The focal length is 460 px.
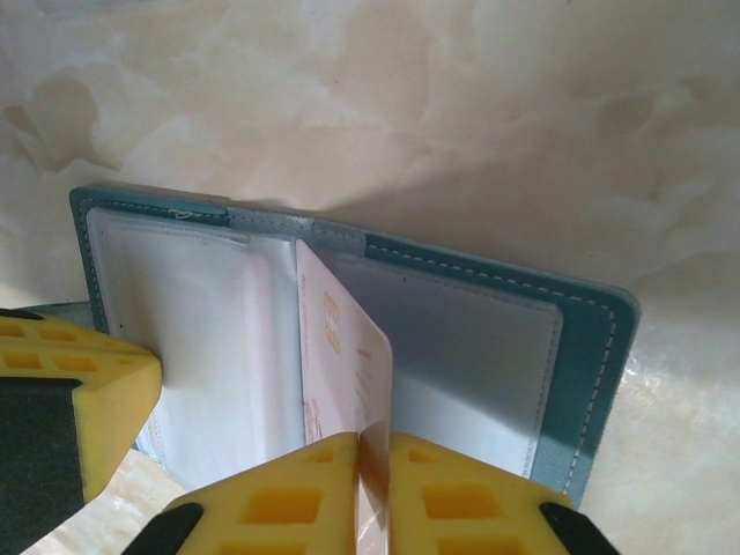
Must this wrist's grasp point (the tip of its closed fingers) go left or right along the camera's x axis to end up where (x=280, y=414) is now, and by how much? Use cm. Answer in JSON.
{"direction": "left", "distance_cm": 2.8}

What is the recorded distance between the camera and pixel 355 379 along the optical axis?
9.6 cm

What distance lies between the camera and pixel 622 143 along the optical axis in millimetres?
87

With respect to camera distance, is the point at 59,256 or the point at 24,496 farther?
the point at 59,256

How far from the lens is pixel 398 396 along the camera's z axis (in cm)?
12.5

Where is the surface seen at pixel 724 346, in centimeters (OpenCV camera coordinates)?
(7.4, 1.3, 9.4)

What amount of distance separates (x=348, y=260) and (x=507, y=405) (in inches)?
2.14

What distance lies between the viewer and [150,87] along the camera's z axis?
0.12m

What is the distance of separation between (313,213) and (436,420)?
0.211 feet

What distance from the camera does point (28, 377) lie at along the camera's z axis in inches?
4.10

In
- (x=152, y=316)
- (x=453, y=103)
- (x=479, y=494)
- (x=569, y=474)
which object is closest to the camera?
(x=479, y=494)

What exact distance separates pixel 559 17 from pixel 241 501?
9.9cm

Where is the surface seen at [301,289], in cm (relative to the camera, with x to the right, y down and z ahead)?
(-1.8, 0.2, 12.1)

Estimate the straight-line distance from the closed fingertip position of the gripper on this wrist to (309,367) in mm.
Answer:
38

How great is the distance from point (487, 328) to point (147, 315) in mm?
104

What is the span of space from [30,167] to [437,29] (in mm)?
138

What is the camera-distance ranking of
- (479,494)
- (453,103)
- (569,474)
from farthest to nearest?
(569,474) → (453,103) → (479,494)

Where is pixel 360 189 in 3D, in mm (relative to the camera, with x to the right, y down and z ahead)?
(-2, -23, 110)

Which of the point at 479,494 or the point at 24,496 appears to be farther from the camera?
the point at 24,496

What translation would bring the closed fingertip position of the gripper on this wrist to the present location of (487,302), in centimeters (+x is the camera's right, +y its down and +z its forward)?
(2.7, -3.1, 1.4)

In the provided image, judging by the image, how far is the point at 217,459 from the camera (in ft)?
0.51

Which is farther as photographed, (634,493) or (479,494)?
(634,493)

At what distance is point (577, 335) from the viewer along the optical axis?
0.10 metres

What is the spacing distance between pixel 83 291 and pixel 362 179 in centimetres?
11.7

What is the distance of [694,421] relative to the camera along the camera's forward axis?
0.10 meters

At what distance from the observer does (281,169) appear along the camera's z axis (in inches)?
4.54

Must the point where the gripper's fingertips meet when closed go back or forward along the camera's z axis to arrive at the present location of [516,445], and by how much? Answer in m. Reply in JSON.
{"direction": "forward", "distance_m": 0.025}
